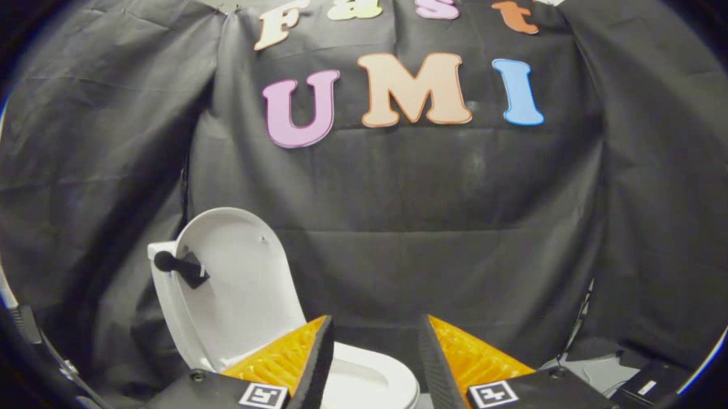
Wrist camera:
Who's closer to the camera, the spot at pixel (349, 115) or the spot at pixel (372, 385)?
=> the spot at pixel (372, 385)
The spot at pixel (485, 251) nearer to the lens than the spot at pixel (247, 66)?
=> yep
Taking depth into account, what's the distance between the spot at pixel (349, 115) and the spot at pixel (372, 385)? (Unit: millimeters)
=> 845mm
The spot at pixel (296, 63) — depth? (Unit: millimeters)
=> 840mm
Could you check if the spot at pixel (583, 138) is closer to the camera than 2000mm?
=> yep
